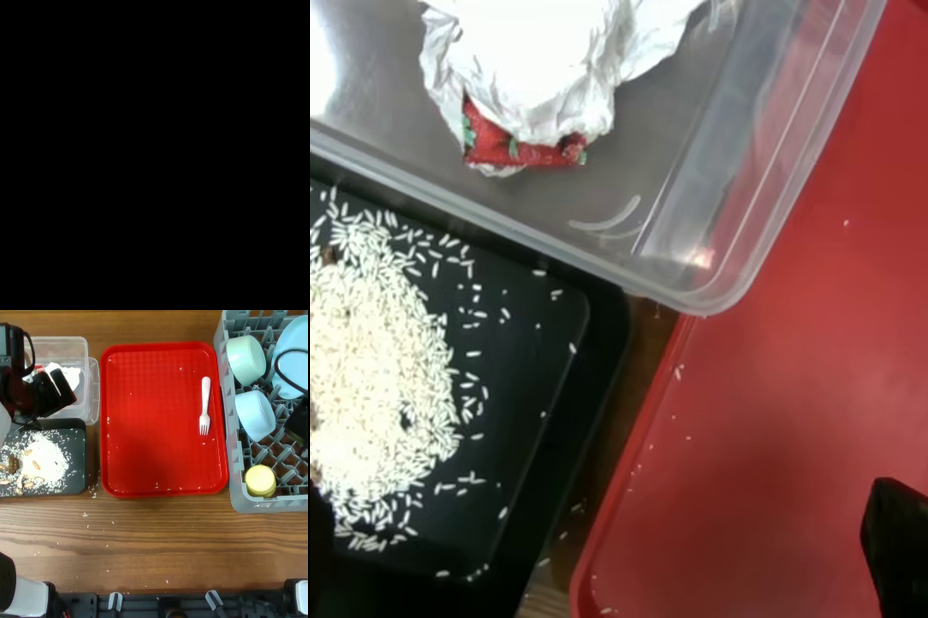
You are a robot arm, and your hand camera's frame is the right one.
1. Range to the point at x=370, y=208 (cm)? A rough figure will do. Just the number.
25
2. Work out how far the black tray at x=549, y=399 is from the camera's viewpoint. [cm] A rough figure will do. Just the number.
29
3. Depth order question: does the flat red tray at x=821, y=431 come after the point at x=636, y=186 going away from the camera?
yes
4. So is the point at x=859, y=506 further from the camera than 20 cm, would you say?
yes
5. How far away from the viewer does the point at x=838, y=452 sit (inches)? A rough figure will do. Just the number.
13
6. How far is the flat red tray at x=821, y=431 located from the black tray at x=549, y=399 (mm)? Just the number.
163
